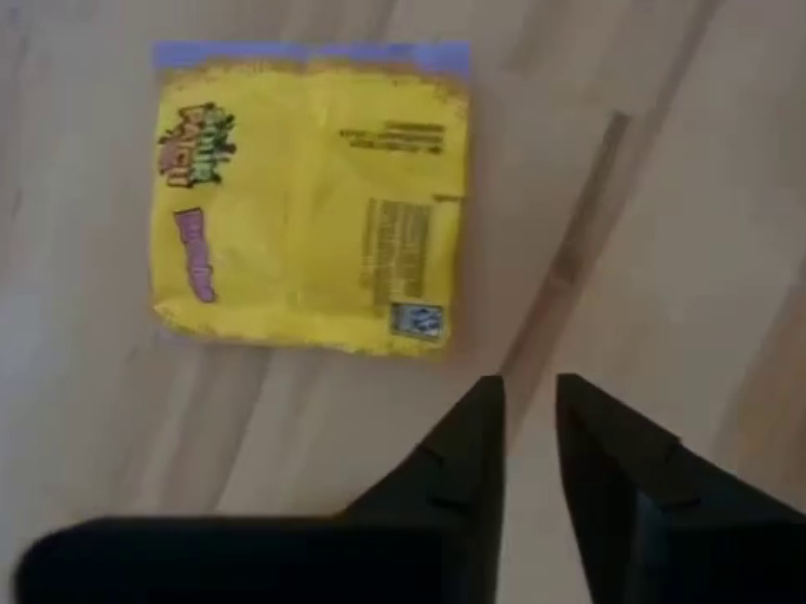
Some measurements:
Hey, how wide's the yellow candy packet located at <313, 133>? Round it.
approximately 3 in

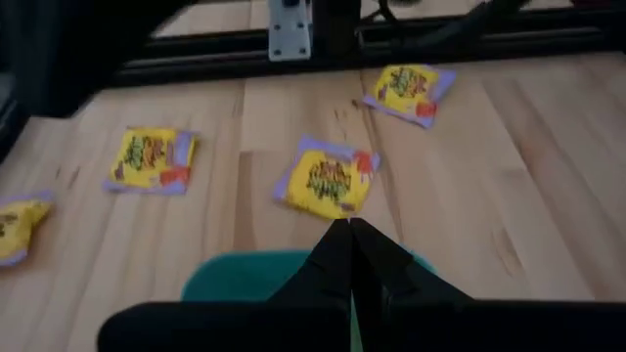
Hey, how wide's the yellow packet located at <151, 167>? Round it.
approximately 3 in

